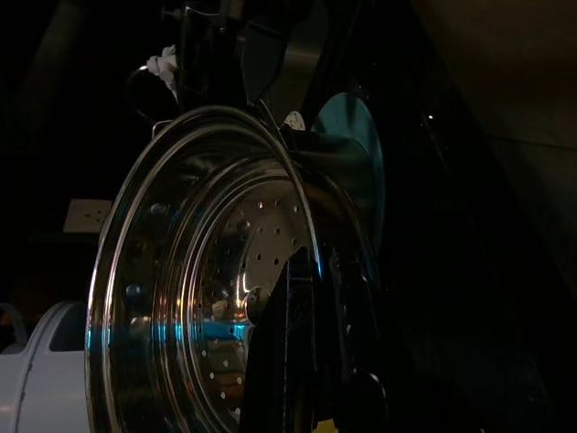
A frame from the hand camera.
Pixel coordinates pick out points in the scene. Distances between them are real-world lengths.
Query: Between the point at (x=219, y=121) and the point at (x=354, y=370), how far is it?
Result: ~12.3 cm
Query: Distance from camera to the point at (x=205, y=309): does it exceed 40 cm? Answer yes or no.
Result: no
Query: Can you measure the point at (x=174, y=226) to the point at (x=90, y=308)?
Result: ~6.1 cm
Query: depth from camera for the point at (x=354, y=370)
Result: ~6.7 cm
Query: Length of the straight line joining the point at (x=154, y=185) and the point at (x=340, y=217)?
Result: ~11.9 cm
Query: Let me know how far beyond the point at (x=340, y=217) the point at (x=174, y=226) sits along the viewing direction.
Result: ~9.4 cm
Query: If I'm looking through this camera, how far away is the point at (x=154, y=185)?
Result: ~19.4 cm
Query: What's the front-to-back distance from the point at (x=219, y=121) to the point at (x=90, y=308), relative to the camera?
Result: ~3.7 cm
